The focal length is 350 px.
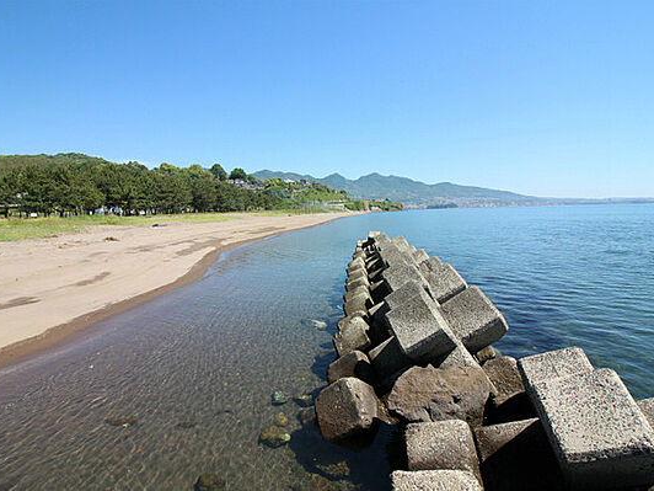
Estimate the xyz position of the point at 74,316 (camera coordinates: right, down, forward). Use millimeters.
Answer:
(-7787, 2204, 10396)

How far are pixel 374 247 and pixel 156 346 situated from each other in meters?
14.7

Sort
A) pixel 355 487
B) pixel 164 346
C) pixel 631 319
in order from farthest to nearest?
1. pixel 631 319
2. pixel 164 346
3. pixel 355 487

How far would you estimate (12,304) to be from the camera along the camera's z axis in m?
10.7

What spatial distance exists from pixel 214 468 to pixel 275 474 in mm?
889

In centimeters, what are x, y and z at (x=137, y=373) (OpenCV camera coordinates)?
(-412, 278, 736)

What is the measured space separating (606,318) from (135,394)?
1340cm

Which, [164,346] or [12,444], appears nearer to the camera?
[12,444]

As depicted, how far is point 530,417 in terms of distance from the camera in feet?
15.4

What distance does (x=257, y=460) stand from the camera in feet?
16.3

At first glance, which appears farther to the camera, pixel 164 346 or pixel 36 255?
pixel 36 255

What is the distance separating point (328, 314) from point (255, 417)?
5.99 metres

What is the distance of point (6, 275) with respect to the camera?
14.0 metres

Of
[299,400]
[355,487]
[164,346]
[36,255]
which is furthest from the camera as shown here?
[36,255]

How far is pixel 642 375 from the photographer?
24.4ft

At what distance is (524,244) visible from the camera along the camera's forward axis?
3364cm

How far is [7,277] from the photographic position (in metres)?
13.6

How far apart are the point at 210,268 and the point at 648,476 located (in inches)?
759

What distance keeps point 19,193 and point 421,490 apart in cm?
7235

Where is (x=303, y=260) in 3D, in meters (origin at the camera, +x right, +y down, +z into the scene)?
(-1.68, 1.04, 23.89)

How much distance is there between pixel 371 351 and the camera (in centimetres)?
695

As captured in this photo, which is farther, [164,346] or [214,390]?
[164,346]

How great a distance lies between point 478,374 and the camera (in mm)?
5173
